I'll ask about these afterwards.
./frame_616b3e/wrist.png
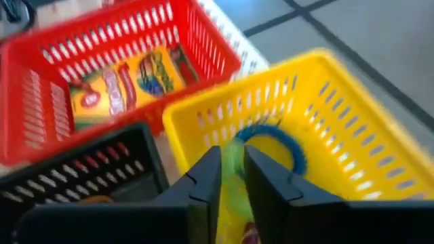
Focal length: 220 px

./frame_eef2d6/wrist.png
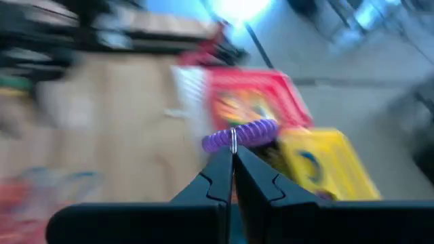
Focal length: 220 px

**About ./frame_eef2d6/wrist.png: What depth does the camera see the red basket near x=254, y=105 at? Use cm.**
36.6cm

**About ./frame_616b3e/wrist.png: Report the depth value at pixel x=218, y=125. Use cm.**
15.1cm

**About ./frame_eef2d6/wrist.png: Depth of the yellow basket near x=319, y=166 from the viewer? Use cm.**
35.4cm

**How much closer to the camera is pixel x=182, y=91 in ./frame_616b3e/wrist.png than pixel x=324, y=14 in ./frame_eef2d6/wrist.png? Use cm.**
280.0cm

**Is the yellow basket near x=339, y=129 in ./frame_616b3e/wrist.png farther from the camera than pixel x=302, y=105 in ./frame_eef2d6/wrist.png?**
nope

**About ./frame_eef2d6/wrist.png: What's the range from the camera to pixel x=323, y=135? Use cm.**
34.5cm

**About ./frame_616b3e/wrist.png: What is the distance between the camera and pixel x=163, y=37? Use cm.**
21.6cm

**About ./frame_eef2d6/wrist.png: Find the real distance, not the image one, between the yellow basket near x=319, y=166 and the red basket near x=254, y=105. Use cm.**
14.2cm

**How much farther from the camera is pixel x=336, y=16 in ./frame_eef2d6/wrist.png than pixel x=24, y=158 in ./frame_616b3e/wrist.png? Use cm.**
276.0cm

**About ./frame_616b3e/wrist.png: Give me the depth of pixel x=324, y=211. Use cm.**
4.4cm

